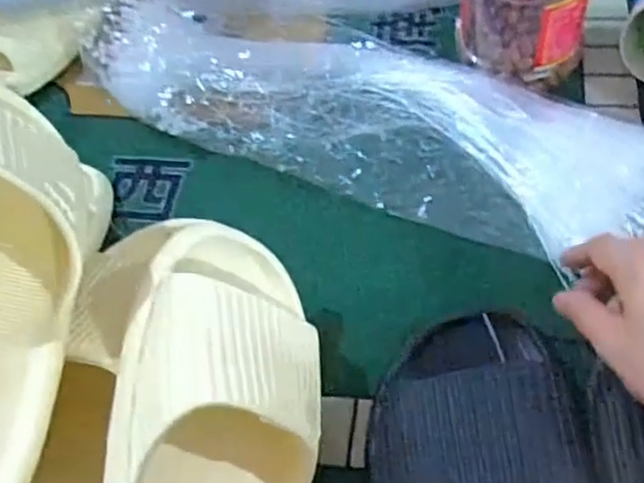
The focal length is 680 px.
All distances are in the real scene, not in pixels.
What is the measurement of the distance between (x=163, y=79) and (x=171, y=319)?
231 millimetres

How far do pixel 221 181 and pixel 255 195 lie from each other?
0.102 ft

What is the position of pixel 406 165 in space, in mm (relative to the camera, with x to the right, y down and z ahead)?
(59, -53, 473)

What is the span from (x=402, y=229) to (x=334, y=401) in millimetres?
124

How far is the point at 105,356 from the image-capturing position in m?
0.346

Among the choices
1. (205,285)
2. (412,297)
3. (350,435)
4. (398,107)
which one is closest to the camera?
(205,285)

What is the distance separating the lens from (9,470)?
303mm

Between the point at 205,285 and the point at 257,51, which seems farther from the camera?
the point at 257,51

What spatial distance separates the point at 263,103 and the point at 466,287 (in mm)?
206

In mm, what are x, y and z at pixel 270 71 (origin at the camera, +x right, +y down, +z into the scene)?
(-36, -124, 512)

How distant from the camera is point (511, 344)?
374 mm

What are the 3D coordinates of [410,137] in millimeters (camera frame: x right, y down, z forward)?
(63, -74, 482)

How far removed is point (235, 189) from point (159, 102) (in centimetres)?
8.1

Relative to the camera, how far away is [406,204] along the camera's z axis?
1.499 feet

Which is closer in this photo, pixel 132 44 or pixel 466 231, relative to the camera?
pixel 466 231

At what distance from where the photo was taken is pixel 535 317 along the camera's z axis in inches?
15.74

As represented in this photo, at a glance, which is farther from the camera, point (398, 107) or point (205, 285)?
point (398, 107)

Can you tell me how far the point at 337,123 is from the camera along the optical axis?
19.72 inches

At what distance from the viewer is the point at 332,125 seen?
0.501 meters

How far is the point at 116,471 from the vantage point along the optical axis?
317 millimetres

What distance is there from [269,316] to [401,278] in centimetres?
11.1

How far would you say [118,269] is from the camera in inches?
16.27

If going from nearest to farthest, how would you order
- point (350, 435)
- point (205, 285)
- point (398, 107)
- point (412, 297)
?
point (205, 285) → point (350, 435) → point (412, 297) → point (398, 107)
